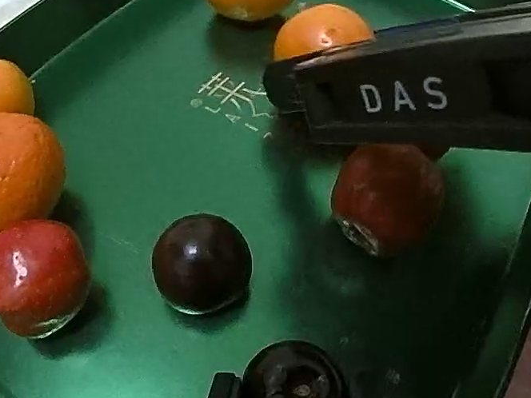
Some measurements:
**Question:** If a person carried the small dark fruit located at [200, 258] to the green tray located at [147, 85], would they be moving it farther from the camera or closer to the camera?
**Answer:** Farther.

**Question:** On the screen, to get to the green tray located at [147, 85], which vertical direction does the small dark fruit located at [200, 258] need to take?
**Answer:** Up.

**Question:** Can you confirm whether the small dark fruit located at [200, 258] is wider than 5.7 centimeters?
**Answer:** Nope.

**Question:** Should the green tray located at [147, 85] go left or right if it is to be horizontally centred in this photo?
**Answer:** Right.

